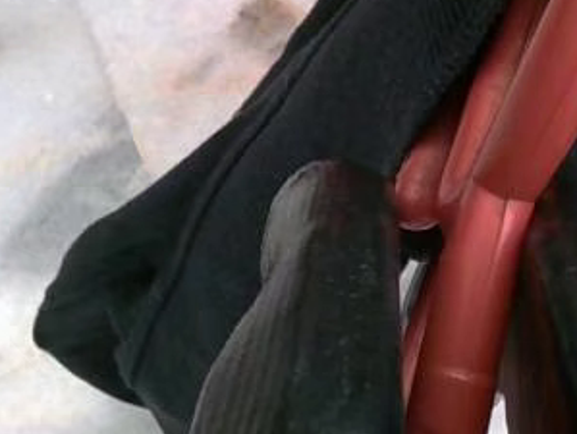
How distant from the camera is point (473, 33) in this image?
0.269 feet

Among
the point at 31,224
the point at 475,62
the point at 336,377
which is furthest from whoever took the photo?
the point at 31,224

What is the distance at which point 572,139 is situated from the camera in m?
0.074

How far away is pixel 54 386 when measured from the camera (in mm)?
735

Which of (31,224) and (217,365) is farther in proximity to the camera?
(31,224)

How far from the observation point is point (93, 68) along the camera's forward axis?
85.6 cm

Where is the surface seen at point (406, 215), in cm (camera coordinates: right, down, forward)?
(1.3, 0.0, 8.5)

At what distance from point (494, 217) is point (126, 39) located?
2.770ft

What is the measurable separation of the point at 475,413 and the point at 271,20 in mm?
877

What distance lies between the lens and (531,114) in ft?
0.239

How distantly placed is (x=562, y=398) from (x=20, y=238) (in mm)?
767

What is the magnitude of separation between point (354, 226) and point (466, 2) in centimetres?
2.9

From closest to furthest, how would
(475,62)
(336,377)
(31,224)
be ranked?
1. (336,377)
2. (475,62)
3. (31,224)

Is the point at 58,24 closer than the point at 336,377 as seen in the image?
No

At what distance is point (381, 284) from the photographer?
0.067 metres

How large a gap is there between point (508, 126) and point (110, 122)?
79.5 cm

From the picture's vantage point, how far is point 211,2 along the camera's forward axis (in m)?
0.911

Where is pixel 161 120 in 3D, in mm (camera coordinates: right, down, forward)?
(-134, -103, 849)

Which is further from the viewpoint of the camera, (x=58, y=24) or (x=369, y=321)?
(x=58, y=24)

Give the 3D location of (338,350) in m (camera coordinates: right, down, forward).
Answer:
(0.004, 0.010, 0.061)

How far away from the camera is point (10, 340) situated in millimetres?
743

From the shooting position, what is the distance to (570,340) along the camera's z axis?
6.2 centimetres
